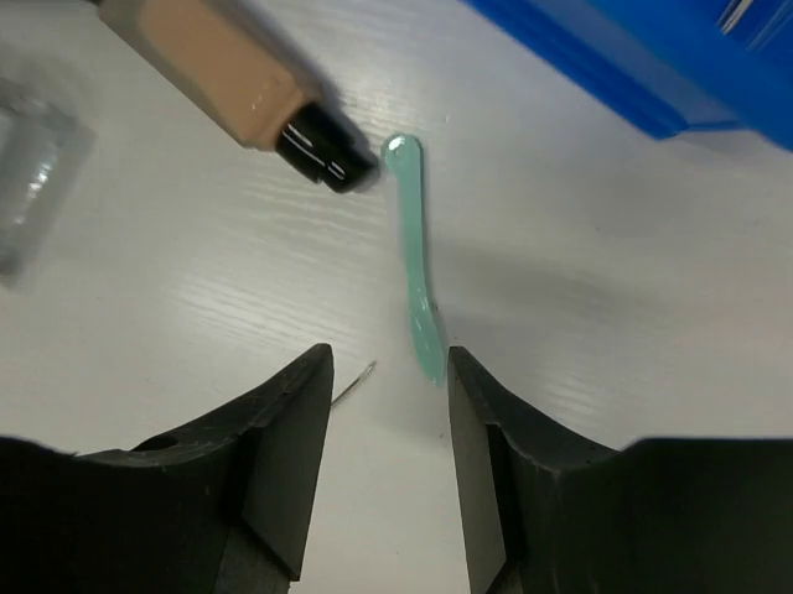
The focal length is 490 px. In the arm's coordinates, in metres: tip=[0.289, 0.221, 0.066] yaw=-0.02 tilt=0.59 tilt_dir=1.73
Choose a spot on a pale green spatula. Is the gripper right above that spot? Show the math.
Pale green spatula: pixel (403, 157)
Spot straight below the gripper: (410, 300)
Error right in the image ≈ -0.002 m
Error up in the image ≈ 0.058 m
Image right, in the arm's axes = (cos(yaw), sin(yaw)) = (cos(-0.02), sin(-0.02)) = (1.000, -0.020)
Image up, in the arm's axes = (-sin(yaw), cos(yaw)) = (0.020, 1.000)
Move = error right × image right + error up × image up = -0.002 × (1.000, -0.020) + 0.058 × (0.020, 1.000) = (-0.001, 0.058) m
Goal = tip + move = (0.289, 0.221) + (-0.001, 0.058) = (0.288, 0.279) m
Distance to move = √((-0.001)² + 0.058²) = 0.058 m
Lined up (within 0.02 m)? 0.058 ≥ 0.02, so no
